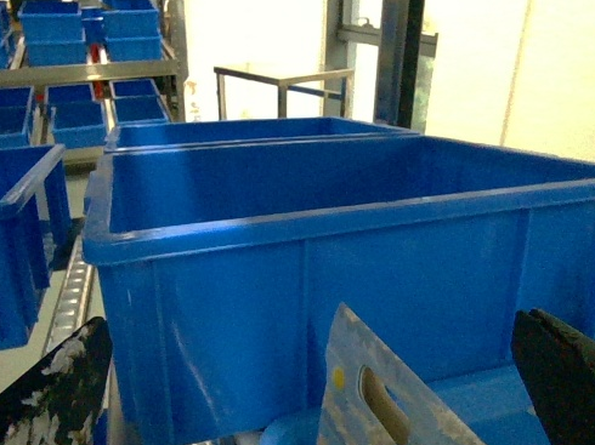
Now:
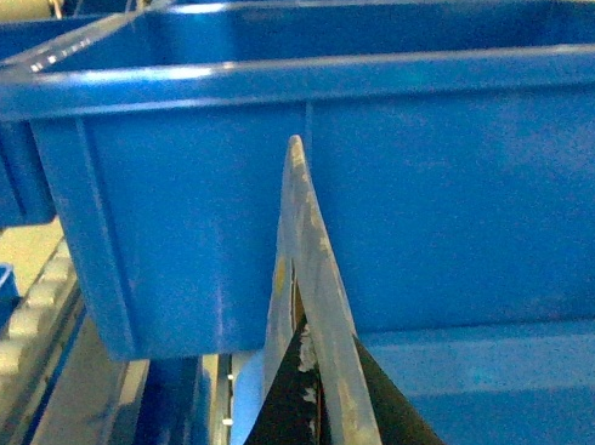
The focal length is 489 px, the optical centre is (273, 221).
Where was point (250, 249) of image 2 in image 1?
[263, 344]
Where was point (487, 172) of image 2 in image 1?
[414, 275]
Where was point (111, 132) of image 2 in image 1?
[172, 270]
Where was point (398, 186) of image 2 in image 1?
[361, 289]
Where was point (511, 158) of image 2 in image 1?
[428, 265]
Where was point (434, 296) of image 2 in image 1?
hidden
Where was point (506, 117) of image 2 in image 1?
[422, 240]
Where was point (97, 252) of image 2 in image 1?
[150, 360]
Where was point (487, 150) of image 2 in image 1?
[413, 262]
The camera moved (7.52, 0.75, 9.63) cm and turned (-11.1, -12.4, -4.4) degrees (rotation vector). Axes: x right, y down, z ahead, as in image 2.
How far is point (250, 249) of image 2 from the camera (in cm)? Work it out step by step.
In image 1: (263, 344)
Lens distortion: small
With the camera's turn undone = (263, 344) rotated by (11.1, 12.4, 4.4) degrees = (363, 251)
Parallax in x = 363 - 250 = 113 px
Pixels from centre = 363 - 273 = 90 px
Depth = (focal length * move right - pixels from centre * move ahead) / parallax = (489 * 7.52 - 90 * 9.63) / 113 = (3677.28 - 866.7) / 113 = 2810.58 / 113 = 24.9 cm
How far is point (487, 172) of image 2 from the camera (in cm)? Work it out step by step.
In image 1: (414, 275)
Lens distortion: small
With the camera's turn undone = (414, 275) rotated by (11.1, 12.4, 4.4) degrees = (536, 196)
Parallax in x = 536 - 487 = 49 px
Pixels from centre = 536 - 273 = 263 px
Depth = (focal length * move right - pixels from centre * move ahead) / parallax = (489 * 7.52 - 263 * 9.63) / 49 = (3677.28 - 2532.69) / 49 = 1144.59 / 49 = 23.4 cm
